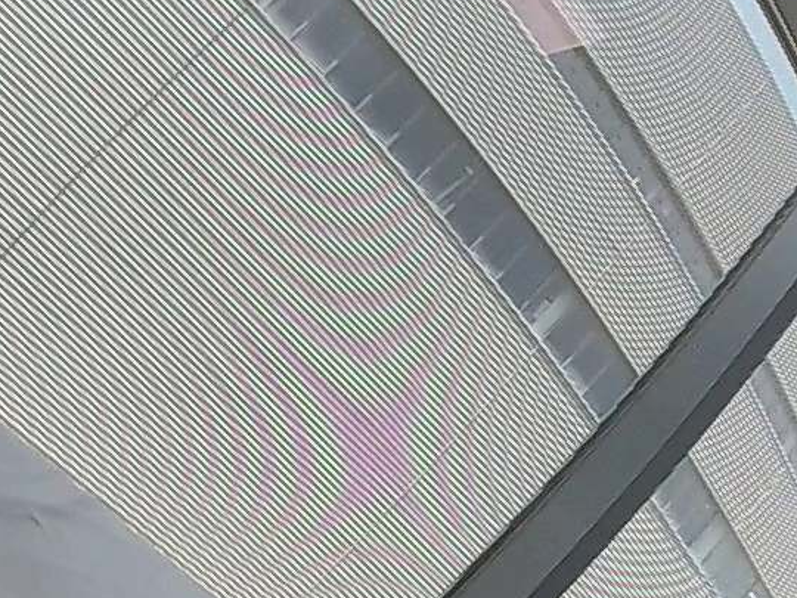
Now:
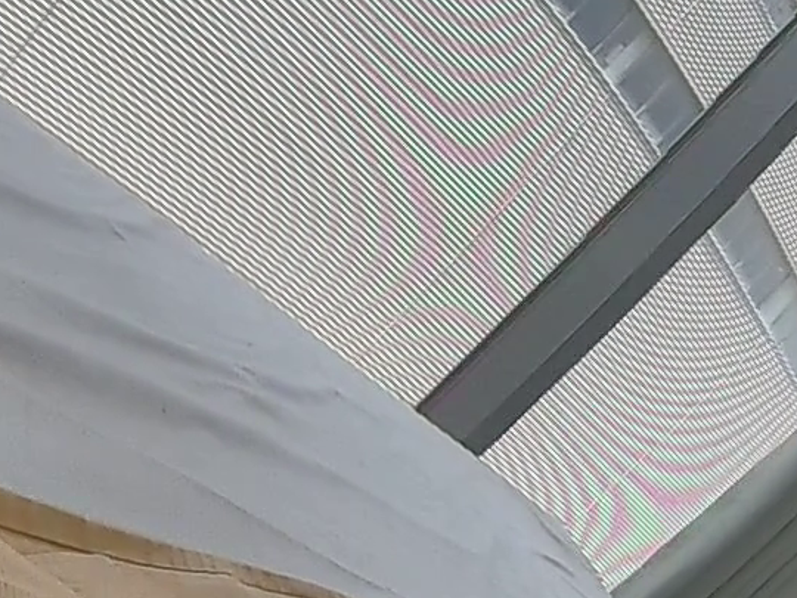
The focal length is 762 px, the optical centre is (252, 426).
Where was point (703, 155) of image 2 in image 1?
[640, 424]
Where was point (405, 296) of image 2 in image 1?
[340, 571]
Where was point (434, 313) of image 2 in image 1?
[371, 589]
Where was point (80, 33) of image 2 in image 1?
[17, 292]
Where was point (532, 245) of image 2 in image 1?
[471, 518]
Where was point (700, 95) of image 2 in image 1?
[630, 357]
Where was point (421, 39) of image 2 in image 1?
[361, 313]
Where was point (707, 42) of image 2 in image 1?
[642, 308]
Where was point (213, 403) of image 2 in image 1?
out of view
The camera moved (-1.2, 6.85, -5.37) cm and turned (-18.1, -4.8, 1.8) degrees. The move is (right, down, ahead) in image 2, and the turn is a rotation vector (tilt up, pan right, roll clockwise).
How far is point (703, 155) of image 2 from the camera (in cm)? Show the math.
Same point in image 1: (640, 424)
Lens distortion: too large to triangulate
Estimated depth ≈ 130.3 cm
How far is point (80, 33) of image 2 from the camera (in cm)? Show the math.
Same point in image 1: (17, 292)
Lens distortion: too large to triangulate
Estimated depth ≈ 104.5 cm
